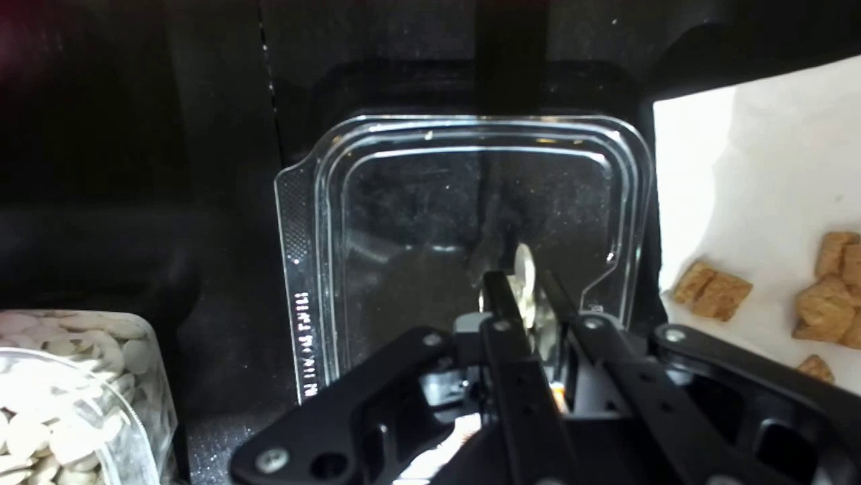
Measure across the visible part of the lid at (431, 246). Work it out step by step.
Real size ≈ 14.4 cm
Edges: (283, 263), (644, 222)
Apparent size = √((644 - 283)² + (263 - 222)²) = 363 px
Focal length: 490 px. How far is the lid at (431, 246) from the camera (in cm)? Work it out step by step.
Depth = focal length × real size / apparent size = 490 × 14.4 / 363 = 19.4 cm
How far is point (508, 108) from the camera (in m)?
0.18
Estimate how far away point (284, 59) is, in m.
0.17
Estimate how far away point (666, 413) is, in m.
0.09
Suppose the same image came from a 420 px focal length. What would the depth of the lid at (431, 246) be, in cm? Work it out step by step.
Depth = focal length × real size / apparent size = 420 × 14.4 / 363 = 16.7 cm
